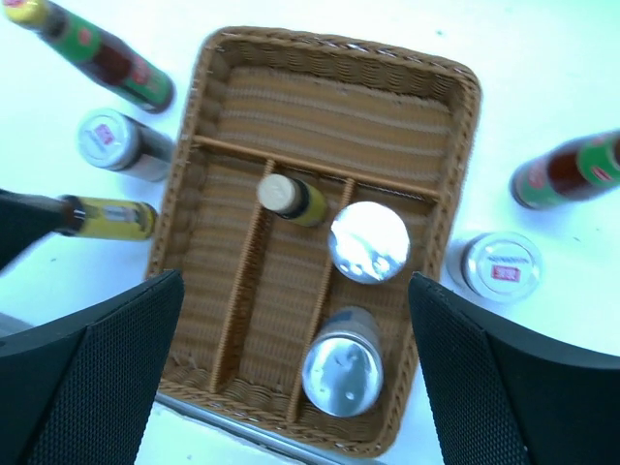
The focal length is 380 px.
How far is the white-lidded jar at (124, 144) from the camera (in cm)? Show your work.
Actual size ~ 5.6 cm
Edge pixels: (117, 170), (132, 118)
Size in pixels = sqrt((132 - 117)**2 + (170 - 118)**2) = 54 px
Depth = focal length * actual size / size in pixels = 380 * 5.6 / 54 = 39.4 cm
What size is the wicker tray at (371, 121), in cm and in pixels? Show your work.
Actual size ~ 39.8 cm
Edge pixels: (257, 426), (349, 38)
Size in pixels = sqrt((349 - 257)**2 + (426 - 38)**2) = 399 px
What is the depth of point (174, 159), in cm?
40.4
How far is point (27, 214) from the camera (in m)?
0.272
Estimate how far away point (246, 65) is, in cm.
44.0
